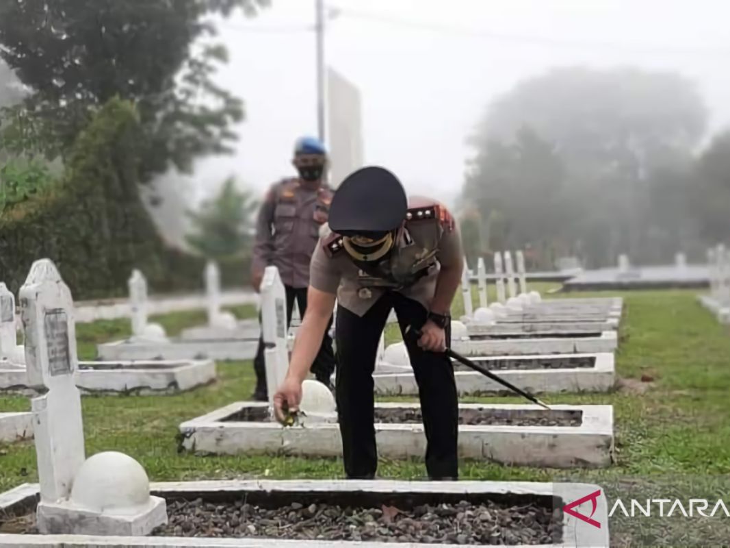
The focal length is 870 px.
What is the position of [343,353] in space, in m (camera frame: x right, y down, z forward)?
(-0.08, 0.29, 3.14)

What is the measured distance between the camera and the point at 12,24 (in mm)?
3476

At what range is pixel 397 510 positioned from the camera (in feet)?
9.50

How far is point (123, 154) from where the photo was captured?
7852 mm

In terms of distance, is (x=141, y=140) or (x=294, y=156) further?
(x=141, y=140)

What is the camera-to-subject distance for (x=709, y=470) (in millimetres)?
3509

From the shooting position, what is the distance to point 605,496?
2.92 m

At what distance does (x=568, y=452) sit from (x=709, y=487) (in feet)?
1.82

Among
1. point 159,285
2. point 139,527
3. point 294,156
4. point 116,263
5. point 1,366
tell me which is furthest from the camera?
point 159,285

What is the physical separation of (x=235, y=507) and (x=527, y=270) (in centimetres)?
188

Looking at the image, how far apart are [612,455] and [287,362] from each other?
1846 mm

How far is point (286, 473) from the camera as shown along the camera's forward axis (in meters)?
3.73

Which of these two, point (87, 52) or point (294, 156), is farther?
point (294, 156)

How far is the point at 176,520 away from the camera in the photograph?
9.81 ft

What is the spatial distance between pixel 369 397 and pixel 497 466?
30.9 inches

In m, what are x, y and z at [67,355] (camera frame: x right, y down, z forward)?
(-1.02, 0.28, 2.96)

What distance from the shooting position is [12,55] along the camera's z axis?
3.54 metres

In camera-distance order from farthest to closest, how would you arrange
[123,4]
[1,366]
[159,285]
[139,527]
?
[159,285] → [123,4] → [1,366] → [139,527]

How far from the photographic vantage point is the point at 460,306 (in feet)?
12.1

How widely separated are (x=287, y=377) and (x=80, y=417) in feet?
2.55

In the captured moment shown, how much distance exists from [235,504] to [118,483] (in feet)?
1.45

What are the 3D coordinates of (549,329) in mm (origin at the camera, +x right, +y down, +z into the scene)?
(940, 281, 4410)

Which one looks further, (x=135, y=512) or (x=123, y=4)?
(x=123, y=4)
